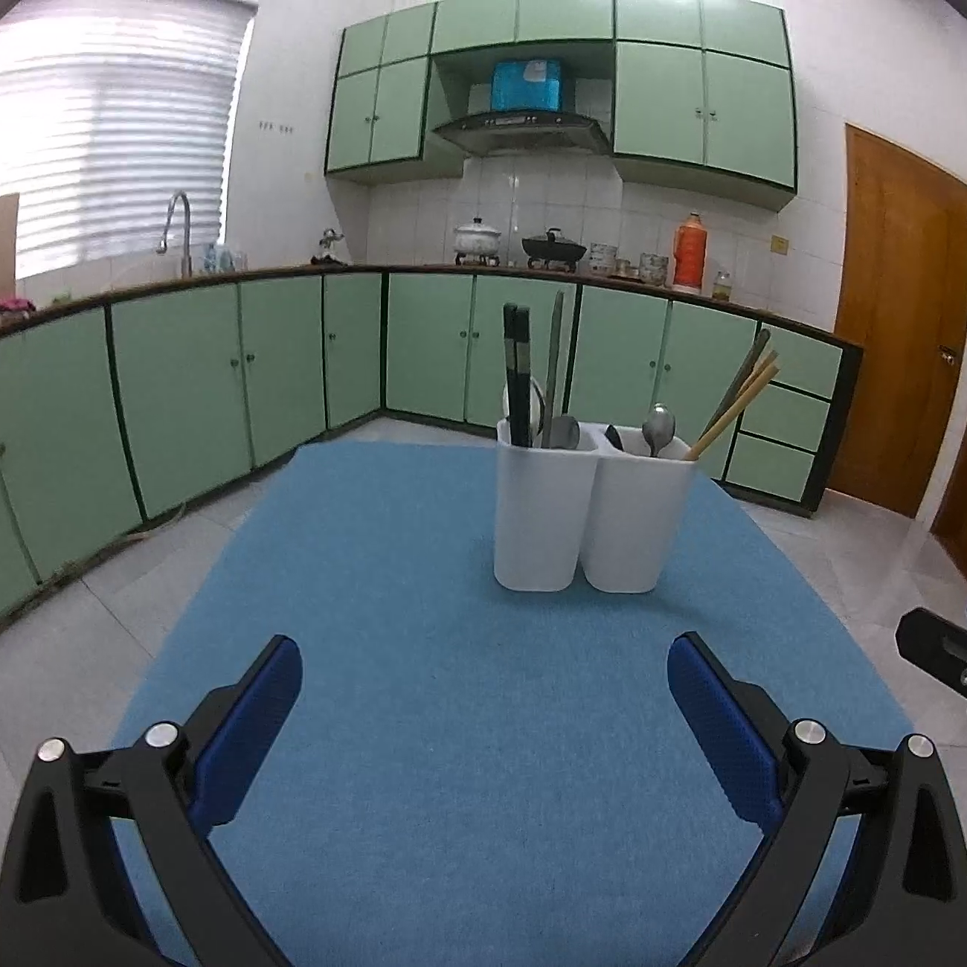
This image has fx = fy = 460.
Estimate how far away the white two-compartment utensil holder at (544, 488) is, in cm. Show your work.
True span ~ 6.8 cm
Opposite edges: (496, 505), (589, 507)
Apparent span = sqrt((589 - 496)**2 + (507 - 505)**2) = 93 px
Depth = focal length * true span / apparent span = 460 * 6.8 / 93 = 33.6 cm
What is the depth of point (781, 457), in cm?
158.2
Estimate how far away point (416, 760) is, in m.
0.221
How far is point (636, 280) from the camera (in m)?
1.693
